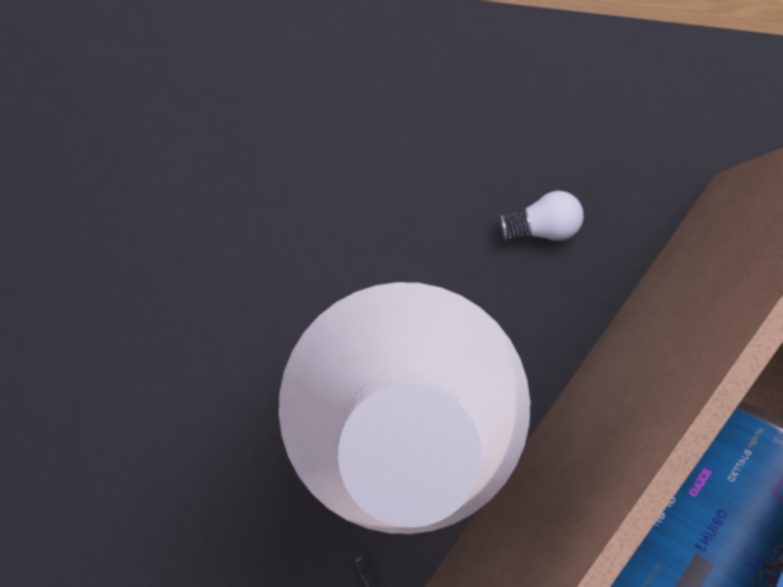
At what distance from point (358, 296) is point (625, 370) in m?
0.139

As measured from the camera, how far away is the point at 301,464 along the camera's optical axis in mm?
361

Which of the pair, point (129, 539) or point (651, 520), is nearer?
point (651, 520)

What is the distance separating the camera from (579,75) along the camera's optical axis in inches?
21.92

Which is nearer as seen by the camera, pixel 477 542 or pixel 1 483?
pixel 477 542

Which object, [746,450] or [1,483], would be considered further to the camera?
[1,483]

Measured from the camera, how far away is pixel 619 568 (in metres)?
0.335

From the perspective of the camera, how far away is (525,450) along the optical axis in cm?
54.5

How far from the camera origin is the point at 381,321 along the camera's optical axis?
1.134ft

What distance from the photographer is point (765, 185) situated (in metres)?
0.445

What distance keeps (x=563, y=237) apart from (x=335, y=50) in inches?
5.28

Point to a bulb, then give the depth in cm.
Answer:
[545, 218], 53.7 cm

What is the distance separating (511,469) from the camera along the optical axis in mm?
367

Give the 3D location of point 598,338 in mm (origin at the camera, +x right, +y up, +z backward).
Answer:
(94, -20, -556)

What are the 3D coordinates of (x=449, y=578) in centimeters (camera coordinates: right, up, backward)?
(2.4, -12.0, -51.3)

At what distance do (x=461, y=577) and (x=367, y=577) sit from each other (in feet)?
0.235

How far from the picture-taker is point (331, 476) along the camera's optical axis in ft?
1.130

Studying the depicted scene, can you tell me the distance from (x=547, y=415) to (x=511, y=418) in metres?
0.202
